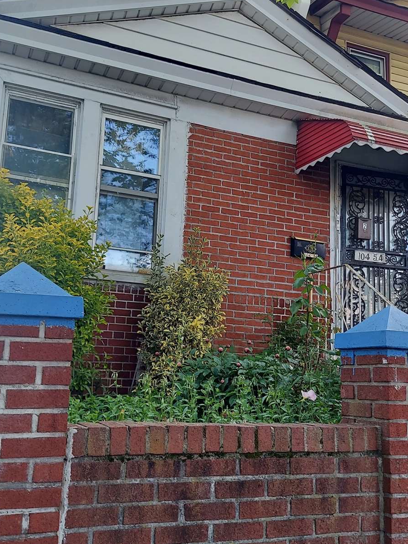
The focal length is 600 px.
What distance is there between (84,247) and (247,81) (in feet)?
9.68

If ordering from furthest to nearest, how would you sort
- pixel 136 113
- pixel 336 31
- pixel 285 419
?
1. pixel 336 31
2. pixel 136 113
3. pixel 285 419

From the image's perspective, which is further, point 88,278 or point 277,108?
point 277,108

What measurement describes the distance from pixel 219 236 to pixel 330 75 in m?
2.51

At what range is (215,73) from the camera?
20.9ft

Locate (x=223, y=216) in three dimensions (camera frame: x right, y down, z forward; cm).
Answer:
(21, -61, 652)

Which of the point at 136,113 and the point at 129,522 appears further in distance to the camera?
the point at 136,113

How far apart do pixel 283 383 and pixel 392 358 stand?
3.51ft

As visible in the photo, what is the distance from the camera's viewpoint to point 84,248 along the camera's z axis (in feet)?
15.5

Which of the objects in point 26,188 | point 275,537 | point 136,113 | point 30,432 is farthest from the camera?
point 136,113

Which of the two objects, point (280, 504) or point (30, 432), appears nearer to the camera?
point (30, 432)

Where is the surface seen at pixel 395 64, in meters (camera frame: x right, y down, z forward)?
(3.35, -3.63, 10.39)

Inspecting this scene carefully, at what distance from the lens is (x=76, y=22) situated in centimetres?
596

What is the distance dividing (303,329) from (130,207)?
2.32m

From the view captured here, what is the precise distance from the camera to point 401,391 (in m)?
3.15

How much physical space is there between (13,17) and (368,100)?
4.15 meters

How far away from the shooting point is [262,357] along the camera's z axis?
17.0 feet

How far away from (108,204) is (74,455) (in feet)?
13.2

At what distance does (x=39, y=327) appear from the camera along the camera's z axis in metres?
2.46

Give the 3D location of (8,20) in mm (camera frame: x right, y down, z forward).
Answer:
(-1824, -2345, 5494)

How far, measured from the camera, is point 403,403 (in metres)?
3.15

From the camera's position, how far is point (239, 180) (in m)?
6.64

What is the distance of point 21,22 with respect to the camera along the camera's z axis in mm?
5553
